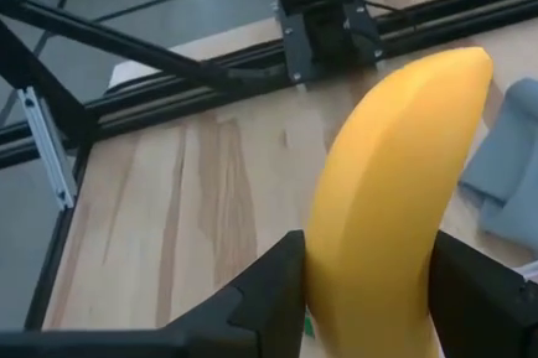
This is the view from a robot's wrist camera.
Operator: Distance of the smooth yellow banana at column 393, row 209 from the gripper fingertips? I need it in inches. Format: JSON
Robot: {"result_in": 1.0}
